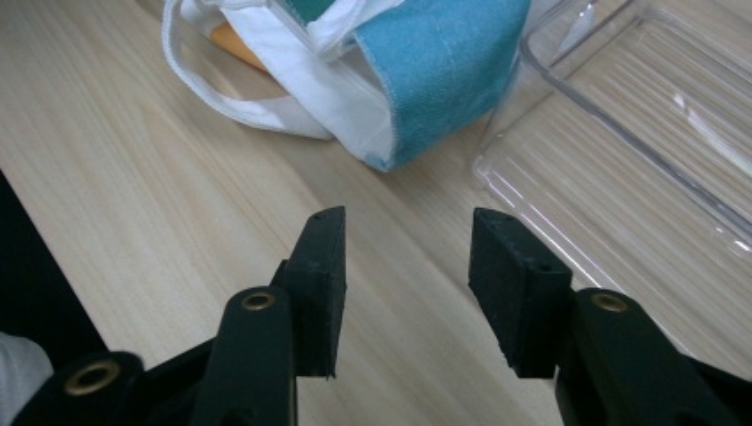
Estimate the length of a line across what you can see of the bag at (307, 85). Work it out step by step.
Physical span ≈ 13.6 cm
Edge pixels: (188, 85), (506, 85)
Span in pixels = 506 - 188 = 318 px
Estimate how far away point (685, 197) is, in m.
0.174
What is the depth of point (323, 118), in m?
0.161
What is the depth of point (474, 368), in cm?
15.0
